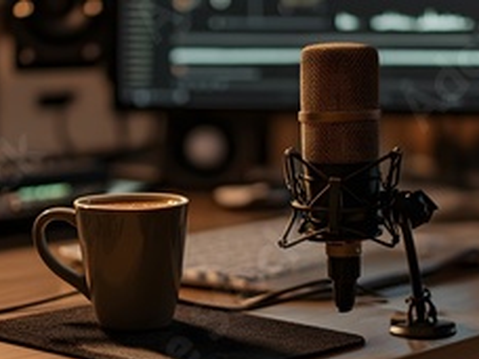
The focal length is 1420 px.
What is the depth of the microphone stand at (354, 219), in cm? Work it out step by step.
Endpoints: (397, 148), (397, 336)
Physical span: about 13.7 cm
Apparent span = 336 - 148 = 188 px
Distance from the camera = focal length * physical span / apparent span = 1420 * 13.7 / 188 = 103.5 cm
